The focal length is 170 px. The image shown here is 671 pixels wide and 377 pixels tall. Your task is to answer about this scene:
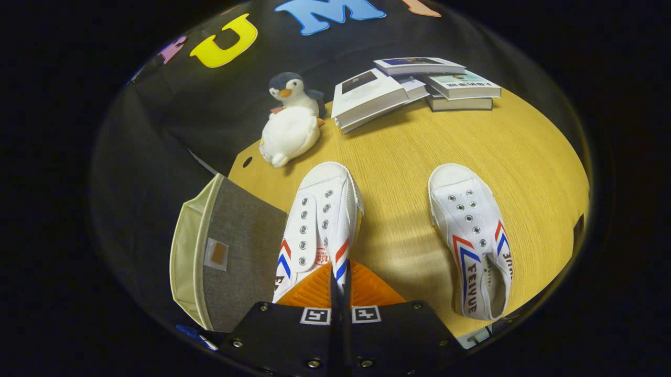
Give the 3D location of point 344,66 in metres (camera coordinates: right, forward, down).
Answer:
(0.016, 0.491, -0.582)

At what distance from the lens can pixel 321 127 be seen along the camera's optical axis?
18.55 inches

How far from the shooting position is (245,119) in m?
0.64

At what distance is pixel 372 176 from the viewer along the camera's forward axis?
12.24 inches

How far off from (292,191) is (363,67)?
618 mm

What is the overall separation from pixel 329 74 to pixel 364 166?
1.739 feet

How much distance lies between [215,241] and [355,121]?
354 mm

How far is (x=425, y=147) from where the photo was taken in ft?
0.94

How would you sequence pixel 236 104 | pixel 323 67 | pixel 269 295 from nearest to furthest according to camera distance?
1. pixel 269 295
2. pixel 323 67
3. pixel 236 104

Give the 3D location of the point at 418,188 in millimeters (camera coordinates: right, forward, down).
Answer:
(127, 260, -13)

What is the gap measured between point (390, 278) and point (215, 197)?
0.909ft

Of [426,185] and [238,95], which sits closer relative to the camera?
[426,185]

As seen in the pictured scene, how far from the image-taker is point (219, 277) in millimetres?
146

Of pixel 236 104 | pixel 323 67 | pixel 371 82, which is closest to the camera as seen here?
pixel 371 82

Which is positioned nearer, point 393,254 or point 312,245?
point 312,245

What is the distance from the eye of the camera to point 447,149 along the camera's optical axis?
10.38 inches

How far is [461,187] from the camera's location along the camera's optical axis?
0.18 m

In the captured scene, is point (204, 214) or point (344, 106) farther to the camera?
point (344, 106)

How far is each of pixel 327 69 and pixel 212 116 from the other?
593 mm

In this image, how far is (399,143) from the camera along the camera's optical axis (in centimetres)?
31.9

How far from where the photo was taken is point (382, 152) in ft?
1.07

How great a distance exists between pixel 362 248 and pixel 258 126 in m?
0.77

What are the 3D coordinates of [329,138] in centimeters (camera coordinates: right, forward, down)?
(-2.6, 42.2, -16.8)
